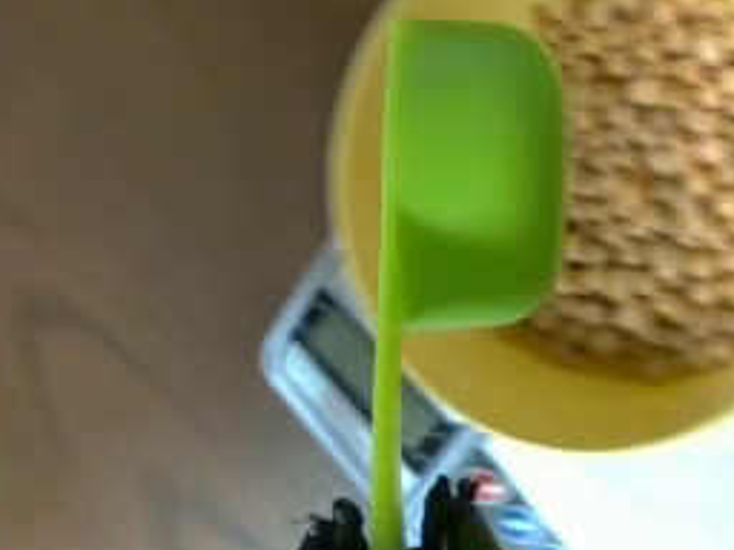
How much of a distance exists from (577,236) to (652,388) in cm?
4.0

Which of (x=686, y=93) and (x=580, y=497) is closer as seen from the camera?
(x=686, y=93)

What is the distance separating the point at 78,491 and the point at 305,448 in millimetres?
128

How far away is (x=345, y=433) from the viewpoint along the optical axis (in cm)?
30.8

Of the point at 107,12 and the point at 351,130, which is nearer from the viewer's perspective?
the point at 351,130

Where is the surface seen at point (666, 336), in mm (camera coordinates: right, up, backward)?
(70, -14, -217)

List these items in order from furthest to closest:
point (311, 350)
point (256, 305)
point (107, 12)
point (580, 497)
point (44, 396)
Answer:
point (44, 396) → point (107, 12) → point (256, 305) → point (311, 350) → point (580, 497)

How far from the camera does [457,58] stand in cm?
11.9

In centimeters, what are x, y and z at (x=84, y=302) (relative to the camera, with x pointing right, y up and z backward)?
(-12.1, -1.2, -40.0)

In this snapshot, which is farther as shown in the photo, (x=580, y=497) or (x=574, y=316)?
(x=580, y=497)

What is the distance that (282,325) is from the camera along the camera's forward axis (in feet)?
1.050

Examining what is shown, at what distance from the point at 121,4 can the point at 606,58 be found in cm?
23.5

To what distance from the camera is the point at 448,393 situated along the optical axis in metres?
0.212

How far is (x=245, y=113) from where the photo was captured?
0.348 meters

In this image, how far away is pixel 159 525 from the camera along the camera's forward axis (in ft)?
1.246

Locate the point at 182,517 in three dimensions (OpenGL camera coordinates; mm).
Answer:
(-73, -96, -372)

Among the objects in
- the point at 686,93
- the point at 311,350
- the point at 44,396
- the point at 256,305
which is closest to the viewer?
the point at 686,93

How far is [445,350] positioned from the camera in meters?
0.223

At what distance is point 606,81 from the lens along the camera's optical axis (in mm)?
222

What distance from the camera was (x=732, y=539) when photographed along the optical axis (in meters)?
0.235

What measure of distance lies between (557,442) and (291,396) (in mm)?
142

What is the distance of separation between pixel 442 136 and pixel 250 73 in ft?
0.798
